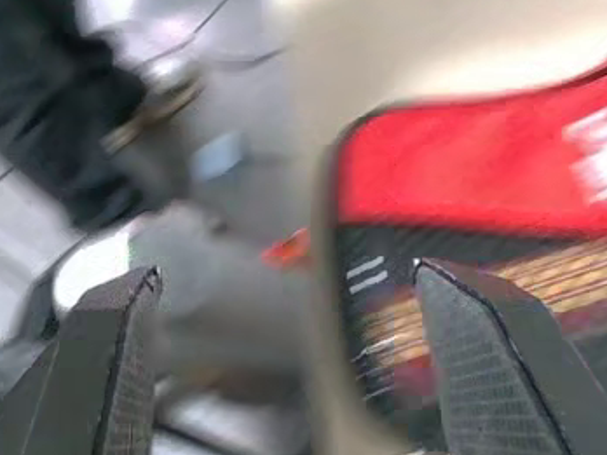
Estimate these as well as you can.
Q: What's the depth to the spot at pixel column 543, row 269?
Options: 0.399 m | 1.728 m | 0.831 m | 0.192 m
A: 0.192 m
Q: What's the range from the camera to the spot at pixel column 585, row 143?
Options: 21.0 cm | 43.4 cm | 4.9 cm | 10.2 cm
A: 21.0 cm
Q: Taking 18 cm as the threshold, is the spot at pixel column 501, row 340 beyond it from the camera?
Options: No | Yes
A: No
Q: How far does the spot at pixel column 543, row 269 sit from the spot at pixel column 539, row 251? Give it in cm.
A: 0.5 cm
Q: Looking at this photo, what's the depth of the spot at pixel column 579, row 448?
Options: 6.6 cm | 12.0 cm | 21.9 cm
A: 6.6 cm
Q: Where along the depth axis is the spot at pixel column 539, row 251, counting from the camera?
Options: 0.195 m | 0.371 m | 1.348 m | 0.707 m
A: 0.195 m
